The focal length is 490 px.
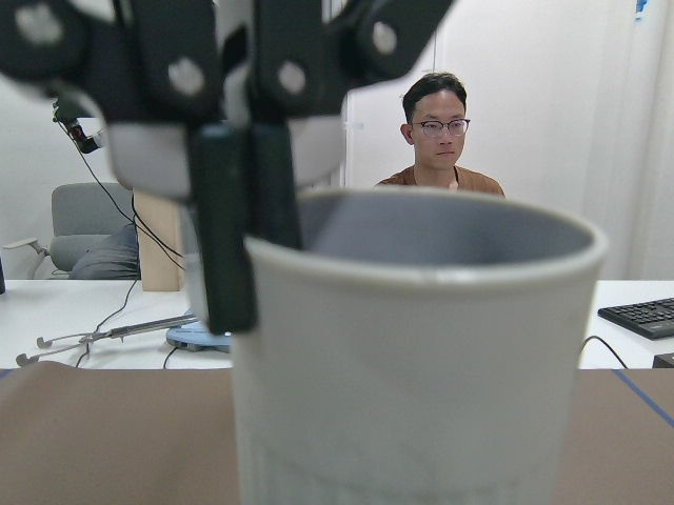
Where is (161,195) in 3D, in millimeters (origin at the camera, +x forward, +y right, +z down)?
(107, -39, -12)

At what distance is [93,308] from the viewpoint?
1116 mm

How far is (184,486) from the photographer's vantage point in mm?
432

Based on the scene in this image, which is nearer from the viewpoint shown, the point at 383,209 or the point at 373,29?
the point at 373,29

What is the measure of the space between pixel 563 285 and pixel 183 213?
86 mm

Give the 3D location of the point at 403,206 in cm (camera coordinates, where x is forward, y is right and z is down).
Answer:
(16.4, 2.2, -1.5)

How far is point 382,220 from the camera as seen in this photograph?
0.17m

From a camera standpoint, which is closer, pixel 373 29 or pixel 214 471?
pixel 373 29

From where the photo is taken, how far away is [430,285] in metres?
0.09

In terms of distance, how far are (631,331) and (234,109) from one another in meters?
1.13

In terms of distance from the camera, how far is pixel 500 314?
0.311 feet

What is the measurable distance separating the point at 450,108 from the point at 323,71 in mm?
1330

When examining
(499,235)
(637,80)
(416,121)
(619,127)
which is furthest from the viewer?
(619,127)

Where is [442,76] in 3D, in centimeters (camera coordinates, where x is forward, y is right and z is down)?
(139.5, 29.9, -50.1)

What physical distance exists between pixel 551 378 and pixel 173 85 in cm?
10.2

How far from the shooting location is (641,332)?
1002 mm

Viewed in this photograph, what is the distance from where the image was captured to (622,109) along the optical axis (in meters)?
2.26

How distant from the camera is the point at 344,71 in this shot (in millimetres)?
121

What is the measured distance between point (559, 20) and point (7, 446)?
8.688ft

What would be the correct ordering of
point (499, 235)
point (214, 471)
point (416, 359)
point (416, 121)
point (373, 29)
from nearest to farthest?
1. point (416, 359)
2. point (373, 29)
3. point (499, 235)
4. point (214, 471)
5. point (416, 121)

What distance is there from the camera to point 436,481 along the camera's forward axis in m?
0.10

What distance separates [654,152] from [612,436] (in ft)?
6.88

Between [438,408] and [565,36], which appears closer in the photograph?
[438,408]
